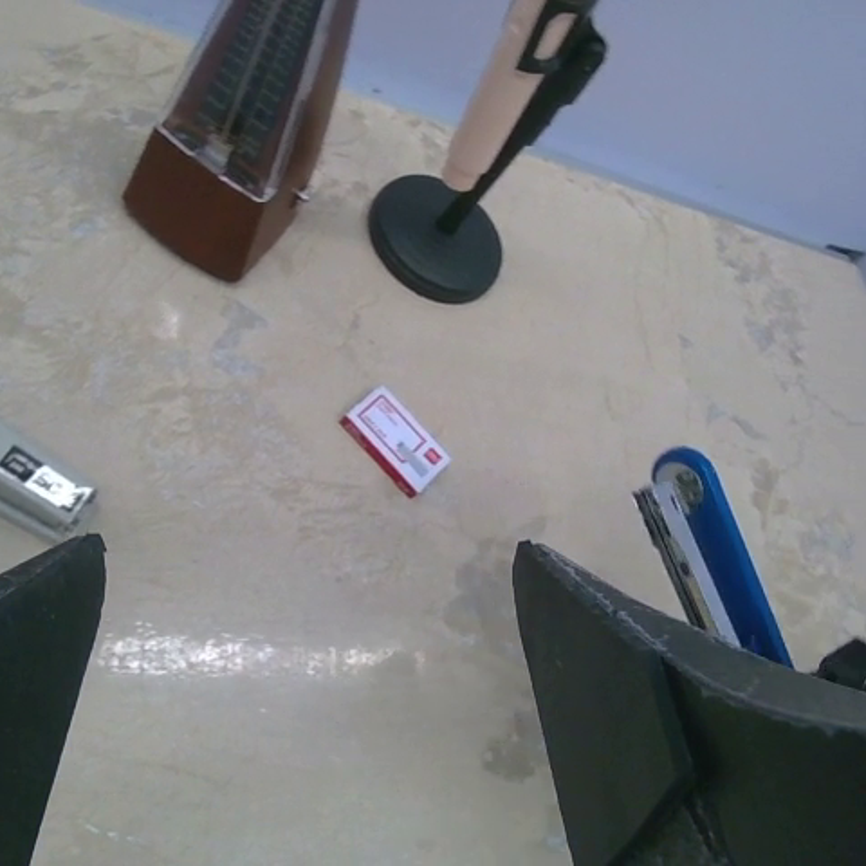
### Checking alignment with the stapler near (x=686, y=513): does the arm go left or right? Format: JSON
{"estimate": "right"}

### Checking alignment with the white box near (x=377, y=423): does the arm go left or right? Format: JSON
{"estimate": "right"}

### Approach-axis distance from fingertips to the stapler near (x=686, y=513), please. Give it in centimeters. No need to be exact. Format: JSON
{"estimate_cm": 14}

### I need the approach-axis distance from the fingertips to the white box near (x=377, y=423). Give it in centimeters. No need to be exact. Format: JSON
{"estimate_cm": 23}

